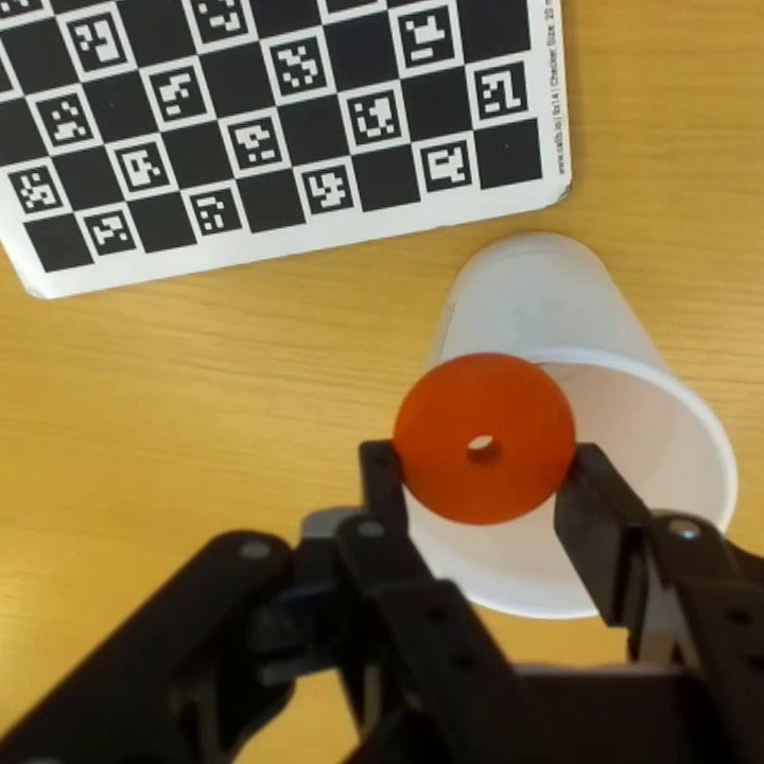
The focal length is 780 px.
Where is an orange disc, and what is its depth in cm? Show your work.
Pixel: (485, 417)
Opposite edges: (462, 357), (510, 521)
Apparent span = sqrt((510 - 462)**2 + (521 - 357)**2) = 171 px
Actual span ~ 3.6 cm
Depth = focal length * actual span / apparent span = 780 * 3.6 / 171 = 16.4 cm
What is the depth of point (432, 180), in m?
0.257
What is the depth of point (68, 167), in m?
0.263
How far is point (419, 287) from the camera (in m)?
0.291
